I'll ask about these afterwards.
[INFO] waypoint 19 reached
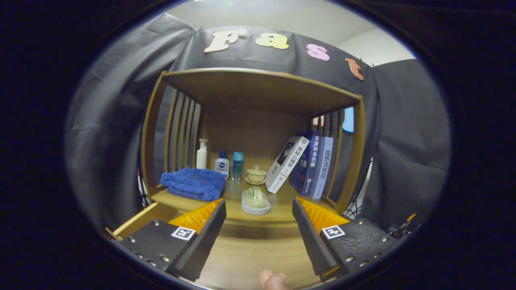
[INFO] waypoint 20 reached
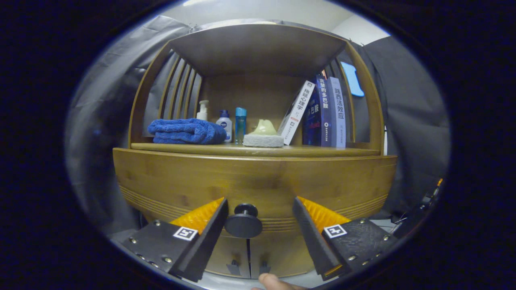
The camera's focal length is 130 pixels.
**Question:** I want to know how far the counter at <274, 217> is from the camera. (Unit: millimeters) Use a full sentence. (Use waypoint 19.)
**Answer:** The distance between the lens and the counter at <274, 217> is 285 millimeters.

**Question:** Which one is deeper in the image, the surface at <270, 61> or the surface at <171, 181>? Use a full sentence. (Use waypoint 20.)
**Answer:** Of the pair the surface at <171, 181> and the surface at <270, 61>, the one farther out is the surface at <270, 61>.

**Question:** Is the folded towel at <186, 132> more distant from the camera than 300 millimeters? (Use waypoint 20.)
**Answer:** No.

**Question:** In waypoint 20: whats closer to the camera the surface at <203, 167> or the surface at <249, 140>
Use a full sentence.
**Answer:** Depth-wise, of the surface at <203, 167> and the surface at <249, 140>, the nearer is the surface at <203, 167>.

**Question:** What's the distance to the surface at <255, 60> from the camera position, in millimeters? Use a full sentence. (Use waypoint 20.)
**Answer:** Measured from the camera, the surface at <255, 60> is 392 millimeters away.

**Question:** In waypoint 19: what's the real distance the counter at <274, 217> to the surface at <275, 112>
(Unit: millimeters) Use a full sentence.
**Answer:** The counter at <274, 217> and the surface at <275, 112> sit about 511 millimeters from each other.

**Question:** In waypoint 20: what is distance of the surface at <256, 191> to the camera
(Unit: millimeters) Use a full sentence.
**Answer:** The estimated depth of the surface at <256, 191> from the camera is 156 millimeters.

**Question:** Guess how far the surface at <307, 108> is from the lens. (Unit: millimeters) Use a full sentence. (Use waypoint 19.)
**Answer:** The camera is separated from the surface at <307, 108> by 460 millimeters.

